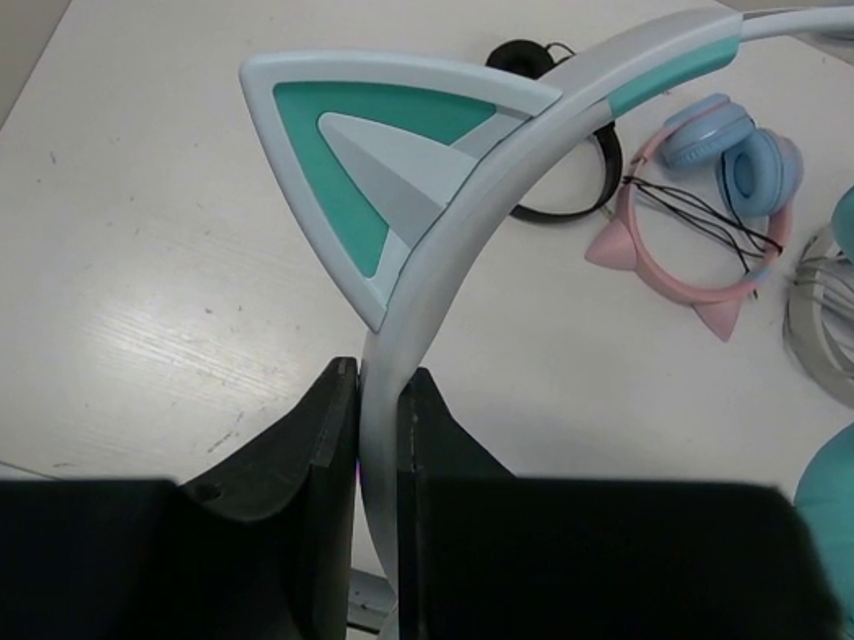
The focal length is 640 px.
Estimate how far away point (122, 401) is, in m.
0.506
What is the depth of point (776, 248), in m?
0.632
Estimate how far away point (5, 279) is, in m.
0.505
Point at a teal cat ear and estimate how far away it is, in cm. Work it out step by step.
Location: (371, 139)
Edges: (267, 55), (451, 198)
Span in pixels = sqrt((451 - 267)^2 + (198 - 55)^2) = 233 px
Physical span: about 3.9 cm
Depth = focal length * physical span / span in pixels = 640 * 3.9 / 233 = 10.7 cm
